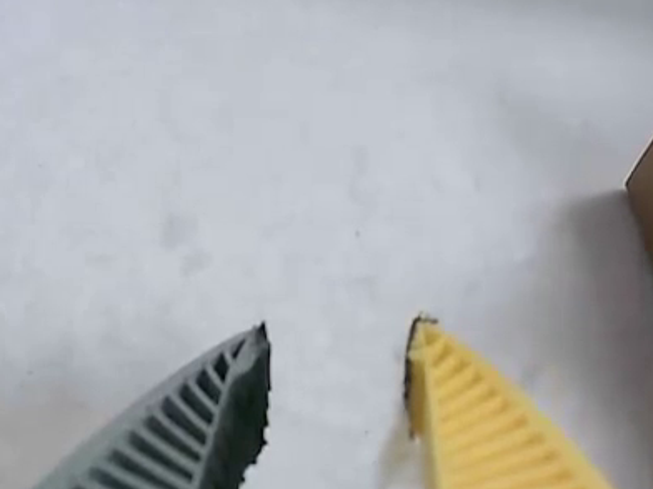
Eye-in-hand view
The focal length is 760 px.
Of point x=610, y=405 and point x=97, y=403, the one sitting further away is point x=610, y=405.
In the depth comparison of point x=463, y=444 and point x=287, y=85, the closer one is point x=463, y=444.
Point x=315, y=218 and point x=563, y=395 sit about nine centimetres from each other.
